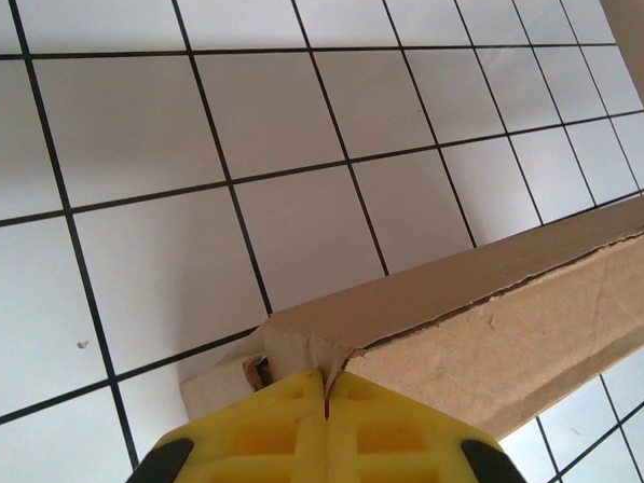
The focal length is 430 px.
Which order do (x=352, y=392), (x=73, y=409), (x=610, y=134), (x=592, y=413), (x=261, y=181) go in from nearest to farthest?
1. (x=352, y=392)
2. (x=73, y=409)
3. (x=261, y=181)
4. (x=592, y=413)
5. (x=610, y=134)

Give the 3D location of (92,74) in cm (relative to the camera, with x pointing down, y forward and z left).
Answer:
(-10.6, 26.7, 14.7)

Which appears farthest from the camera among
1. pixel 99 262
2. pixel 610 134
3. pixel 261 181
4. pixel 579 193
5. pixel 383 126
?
pixel 610 134

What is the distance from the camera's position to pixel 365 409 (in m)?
0.074

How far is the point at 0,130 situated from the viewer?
0.780 ft

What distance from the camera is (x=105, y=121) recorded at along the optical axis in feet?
0.868

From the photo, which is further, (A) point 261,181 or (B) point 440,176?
(B) point 440,176

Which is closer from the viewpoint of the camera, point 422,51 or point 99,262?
point 99,262

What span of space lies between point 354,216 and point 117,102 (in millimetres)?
182

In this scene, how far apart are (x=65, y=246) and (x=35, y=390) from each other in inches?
3.06

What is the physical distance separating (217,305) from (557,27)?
0.539m

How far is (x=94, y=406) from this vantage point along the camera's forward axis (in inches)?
8.97

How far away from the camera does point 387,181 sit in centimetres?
35.3

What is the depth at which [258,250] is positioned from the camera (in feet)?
0.949

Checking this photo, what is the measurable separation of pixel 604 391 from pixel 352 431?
17.60 inches

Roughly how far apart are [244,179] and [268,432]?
24.1 centimetres

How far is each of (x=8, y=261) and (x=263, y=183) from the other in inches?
6.23

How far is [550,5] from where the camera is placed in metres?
0.533

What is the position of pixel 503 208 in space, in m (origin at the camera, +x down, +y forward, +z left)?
(-0.031, 0.407, -0.173)

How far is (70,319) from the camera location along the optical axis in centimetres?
23.2

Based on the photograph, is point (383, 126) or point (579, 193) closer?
point (383, 126)

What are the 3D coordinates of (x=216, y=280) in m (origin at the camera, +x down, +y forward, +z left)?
(0.025, 0.272, 0.068)

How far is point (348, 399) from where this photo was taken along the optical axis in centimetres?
7.9
